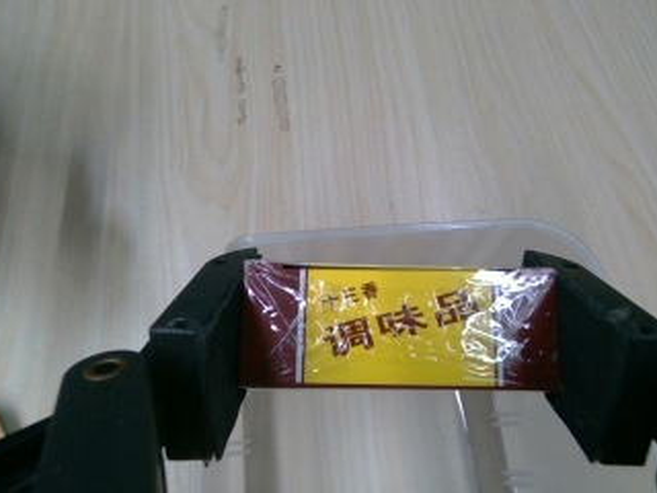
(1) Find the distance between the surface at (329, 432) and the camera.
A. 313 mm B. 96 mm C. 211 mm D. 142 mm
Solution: C. 211 mm
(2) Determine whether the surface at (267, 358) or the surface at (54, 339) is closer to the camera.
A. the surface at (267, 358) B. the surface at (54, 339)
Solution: A. the surface at (267, 358)
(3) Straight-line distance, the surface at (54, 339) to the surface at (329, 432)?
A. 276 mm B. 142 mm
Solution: B. 142 mm
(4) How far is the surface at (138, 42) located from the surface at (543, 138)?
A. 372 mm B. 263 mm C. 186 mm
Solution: B. 263 mm
